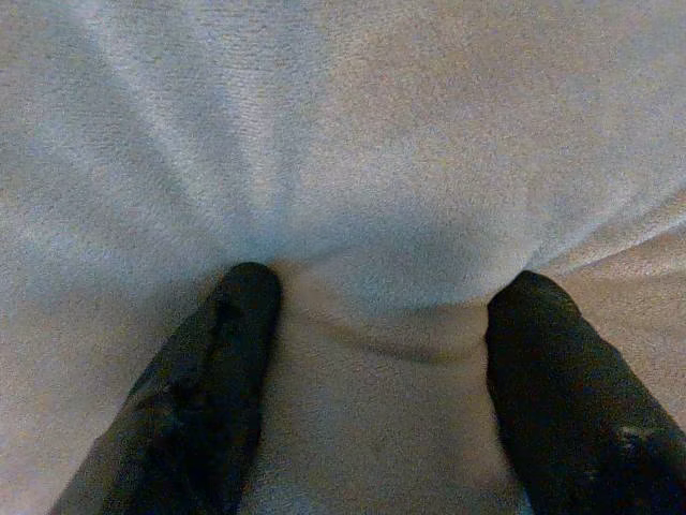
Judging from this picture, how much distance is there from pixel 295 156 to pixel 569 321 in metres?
0.05

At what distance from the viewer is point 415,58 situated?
63mm

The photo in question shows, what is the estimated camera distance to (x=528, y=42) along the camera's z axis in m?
0.06

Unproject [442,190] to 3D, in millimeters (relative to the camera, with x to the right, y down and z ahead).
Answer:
(17, -11, 71)

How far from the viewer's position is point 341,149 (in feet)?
0.23

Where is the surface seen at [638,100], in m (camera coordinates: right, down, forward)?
(0.044, -0.023, 0.064)

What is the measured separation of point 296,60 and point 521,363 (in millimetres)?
59

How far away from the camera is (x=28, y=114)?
0.248 ft

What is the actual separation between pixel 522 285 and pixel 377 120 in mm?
40

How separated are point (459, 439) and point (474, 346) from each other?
0.02 meters

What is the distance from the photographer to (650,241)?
0.09m

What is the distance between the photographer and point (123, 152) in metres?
0.08

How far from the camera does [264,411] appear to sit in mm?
73

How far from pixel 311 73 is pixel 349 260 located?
3.4cm

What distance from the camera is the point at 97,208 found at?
0.272 ft

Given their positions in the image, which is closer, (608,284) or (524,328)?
(524,328)

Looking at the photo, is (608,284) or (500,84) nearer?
(500,84)

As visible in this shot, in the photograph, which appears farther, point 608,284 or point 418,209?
point 608,284

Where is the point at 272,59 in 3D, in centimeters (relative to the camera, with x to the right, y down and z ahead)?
(-1.0, -2.9, 6.4)

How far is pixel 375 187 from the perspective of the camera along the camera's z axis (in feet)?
0.23
